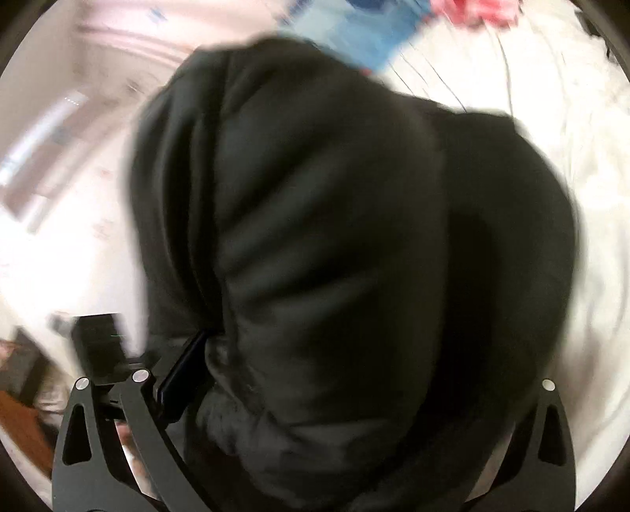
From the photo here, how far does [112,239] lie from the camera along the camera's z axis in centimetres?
87.4

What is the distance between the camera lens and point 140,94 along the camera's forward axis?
1070 mm

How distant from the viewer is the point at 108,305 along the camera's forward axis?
79.3 cm

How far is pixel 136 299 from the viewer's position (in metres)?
0.88

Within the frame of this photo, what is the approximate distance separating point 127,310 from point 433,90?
1.31 m

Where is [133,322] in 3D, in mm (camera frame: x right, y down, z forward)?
(-808, 295, 841)

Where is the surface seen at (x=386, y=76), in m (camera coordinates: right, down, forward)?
(0.222, -0.547, 0.561)

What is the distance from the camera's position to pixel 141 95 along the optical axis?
107.7 centimetres

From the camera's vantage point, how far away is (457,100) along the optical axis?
10.89 inches

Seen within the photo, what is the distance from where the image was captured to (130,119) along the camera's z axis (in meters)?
1.02

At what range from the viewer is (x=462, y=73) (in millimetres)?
275

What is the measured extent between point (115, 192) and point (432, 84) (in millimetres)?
1407

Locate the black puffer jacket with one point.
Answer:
(335,244)
